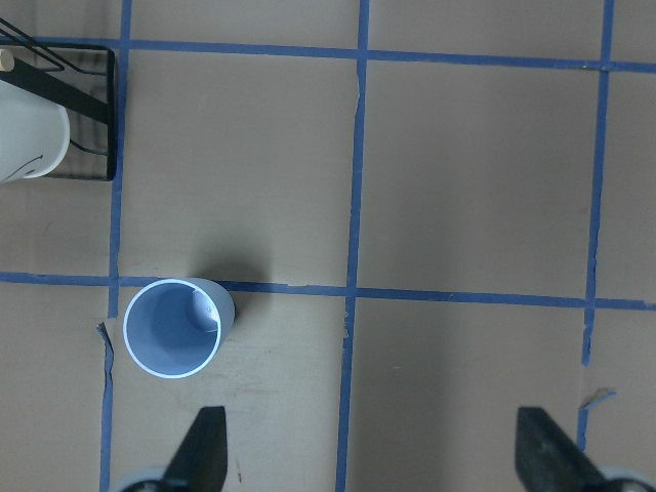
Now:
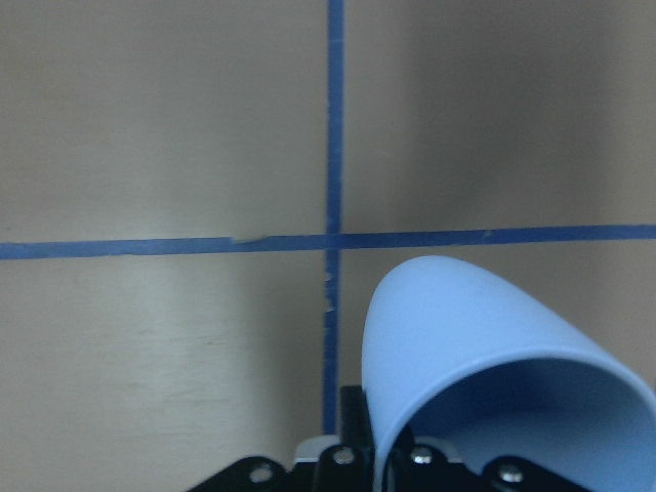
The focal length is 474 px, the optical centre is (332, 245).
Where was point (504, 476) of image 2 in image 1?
on the gripper
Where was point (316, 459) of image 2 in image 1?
on the gripper
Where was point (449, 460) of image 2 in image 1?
on the gripper
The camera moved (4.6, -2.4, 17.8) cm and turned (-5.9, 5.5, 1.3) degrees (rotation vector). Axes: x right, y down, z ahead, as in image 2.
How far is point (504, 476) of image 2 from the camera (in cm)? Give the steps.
Match in image 1: it moves with the camera, so can't triangulate
Estimated depth: about 10.6 cm
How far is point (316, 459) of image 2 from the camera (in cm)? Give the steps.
Match in image 1: it moves with the camera, so can't triangulate
Estimated depth: about 11.2 cm
